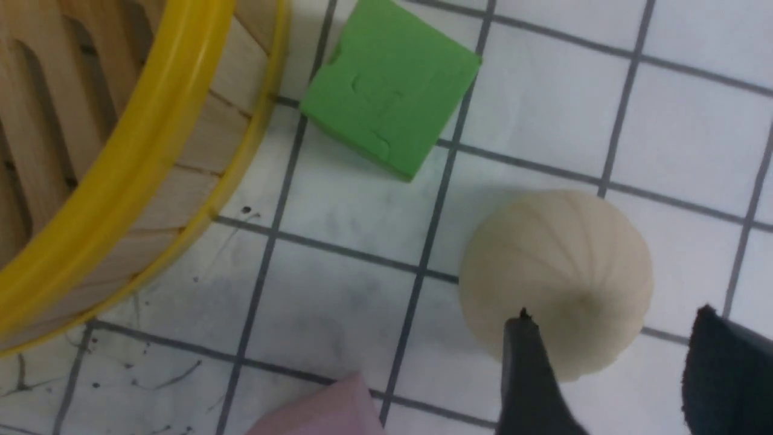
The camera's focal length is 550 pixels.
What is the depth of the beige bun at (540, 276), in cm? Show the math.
Real size ≈ 5.1 cm
Endpoints: (464, 253), (647, 309)
Size in the image = √((647 − 464)² + (309 − 253)²) = 191 px
Distance from the camera = focal length × real size ÷ size in the image = 550 × 5.1 ÷ 191 = 14.7 cm
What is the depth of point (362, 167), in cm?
17.5
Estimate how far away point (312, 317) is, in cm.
17.5
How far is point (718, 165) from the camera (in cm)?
17.6
